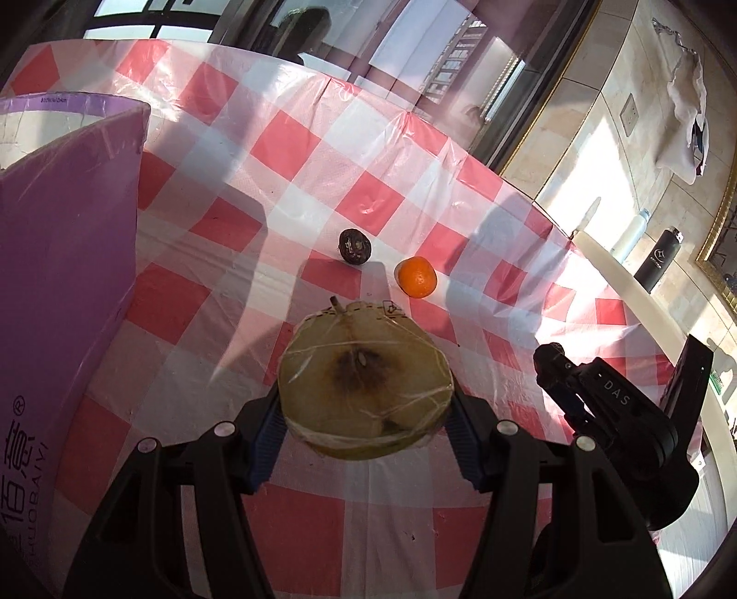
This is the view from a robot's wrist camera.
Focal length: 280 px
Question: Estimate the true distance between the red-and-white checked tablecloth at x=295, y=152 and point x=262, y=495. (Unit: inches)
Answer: 10.9 in

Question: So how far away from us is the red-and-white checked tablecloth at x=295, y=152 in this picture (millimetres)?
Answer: 247 mm

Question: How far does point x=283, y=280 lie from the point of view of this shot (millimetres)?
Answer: 224 mm

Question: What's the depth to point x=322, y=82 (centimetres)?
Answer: 21.0 cm

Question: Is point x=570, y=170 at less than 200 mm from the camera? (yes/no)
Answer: No

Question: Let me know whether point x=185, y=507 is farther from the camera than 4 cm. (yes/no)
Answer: Yes

